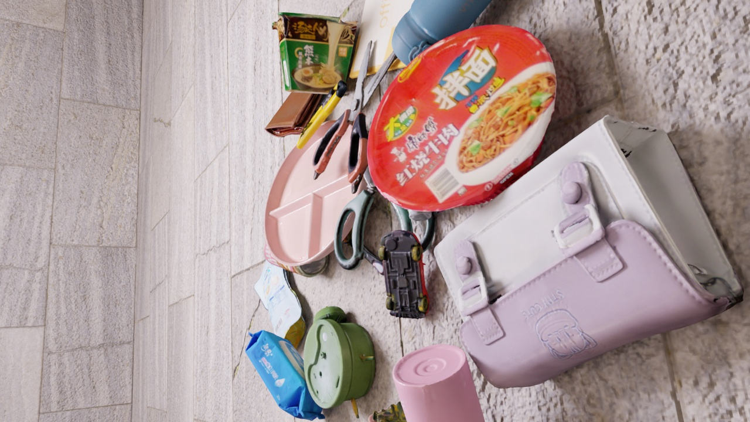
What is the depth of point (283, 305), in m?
0.938
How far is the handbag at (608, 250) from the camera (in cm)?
41.7
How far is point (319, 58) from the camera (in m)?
0.742
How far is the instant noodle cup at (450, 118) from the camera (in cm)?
50.6
